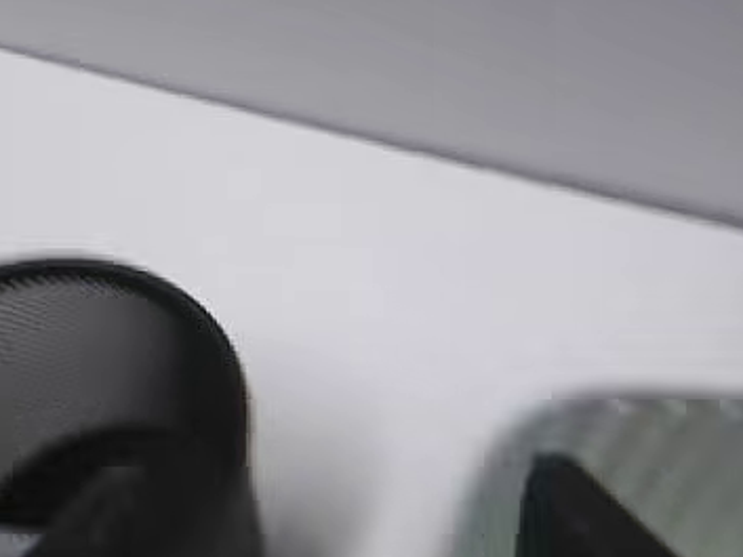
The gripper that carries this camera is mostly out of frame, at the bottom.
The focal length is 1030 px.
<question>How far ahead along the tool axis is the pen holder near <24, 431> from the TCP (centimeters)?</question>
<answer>around 12.7 centimeters</answer>
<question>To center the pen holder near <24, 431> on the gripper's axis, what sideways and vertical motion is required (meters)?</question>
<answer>0.077 meters to the left, 0.057 meters down</answer>
